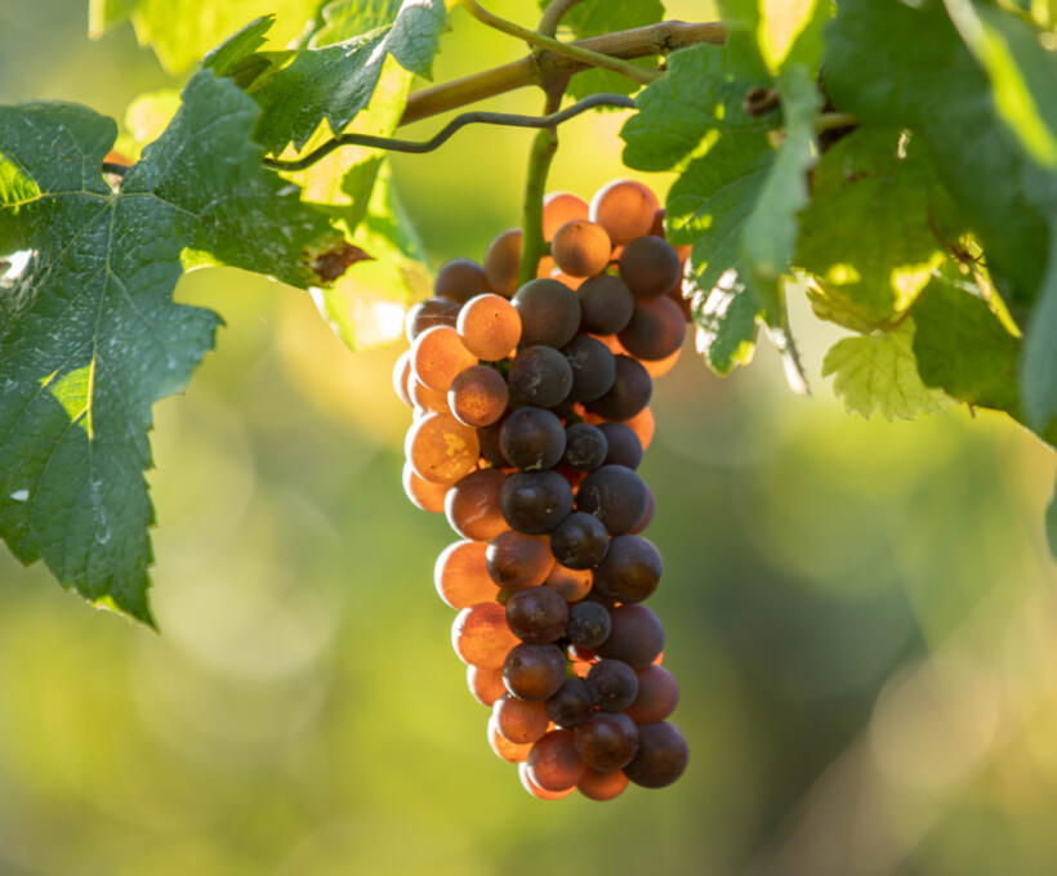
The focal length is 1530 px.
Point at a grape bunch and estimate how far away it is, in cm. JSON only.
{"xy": [553, 485], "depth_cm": 30.1}
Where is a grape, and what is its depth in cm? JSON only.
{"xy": [535, 501], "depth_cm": 29.8}
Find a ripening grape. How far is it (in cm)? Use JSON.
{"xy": [441, 448], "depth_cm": 31.0}
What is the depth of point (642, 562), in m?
0.31
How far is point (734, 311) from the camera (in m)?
0.28
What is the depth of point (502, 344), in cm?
30.8
